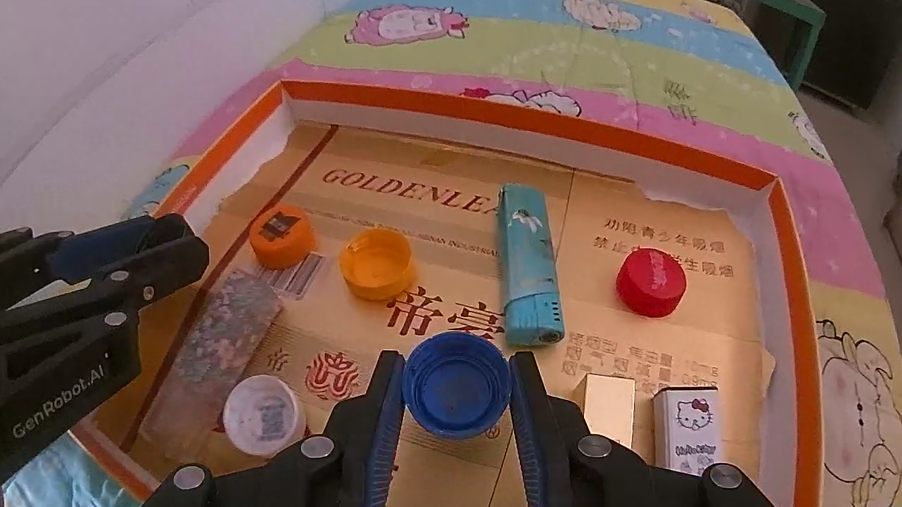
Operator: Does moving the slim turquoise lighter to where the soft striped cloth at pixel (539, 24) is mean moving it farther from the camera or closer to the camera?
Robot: Farther.
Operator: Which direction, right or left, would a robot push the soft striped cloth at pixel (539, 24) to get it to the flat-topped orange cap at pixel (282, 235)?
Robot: Left.
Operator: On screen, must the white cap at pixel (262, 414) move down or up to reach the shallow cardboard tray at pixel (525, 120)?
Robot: Up.
